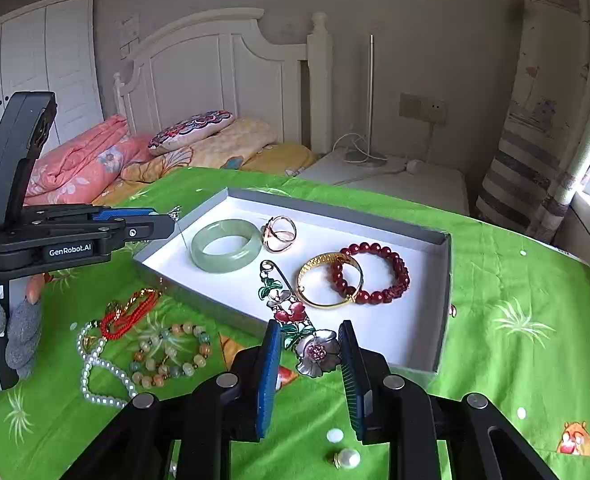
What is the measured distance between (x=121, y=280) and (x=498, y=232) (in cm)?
48.9

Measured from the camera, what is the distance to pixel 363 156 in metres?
0.941

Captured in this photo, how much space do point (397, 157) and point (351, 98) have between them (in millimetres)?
286

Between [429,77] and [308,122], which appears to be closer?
[429,77]

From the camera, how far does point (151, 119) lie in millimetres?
1443

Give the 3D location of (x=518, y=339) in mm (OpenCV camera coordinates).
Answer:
(201, 85, 176)

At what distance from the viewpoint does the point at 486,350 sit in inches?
6.86

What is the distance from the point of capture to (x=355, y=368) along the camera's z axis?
0.259 ft

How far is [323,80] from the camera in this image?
2.947ft

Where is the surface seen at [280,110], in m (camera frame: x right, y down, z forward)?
(-0.067, -0.541, 1.057)

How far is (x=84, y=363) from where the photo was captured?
0.171m

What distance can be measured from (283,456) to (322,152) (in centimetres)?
105.9

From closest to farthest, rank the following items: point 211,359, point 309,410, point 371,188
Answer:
point 309,410 → point 211,359 → point 371,188

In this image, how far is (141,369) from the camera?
7.13 inches

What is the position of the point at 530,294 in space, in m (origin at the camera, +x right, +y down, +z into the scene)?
(0.256, 0.054, 0.214)

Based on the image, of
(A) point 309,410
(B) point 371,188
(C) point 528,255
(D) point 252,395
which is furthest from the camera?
(B) point 371,188

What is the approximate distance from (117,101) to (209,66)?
95.6 centimetres

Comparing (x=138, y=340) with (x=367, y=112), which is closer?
(x=138, y=340)

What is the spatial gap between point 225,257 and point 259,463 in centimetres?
18.3

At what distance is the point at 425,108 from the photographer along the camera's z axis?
0.824 metres

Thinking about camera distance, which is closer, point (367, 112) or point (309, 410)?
point (309, 410)

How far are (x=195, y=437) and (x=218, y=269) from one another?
222 millimetres

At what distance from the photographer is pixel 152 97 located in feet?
4.372
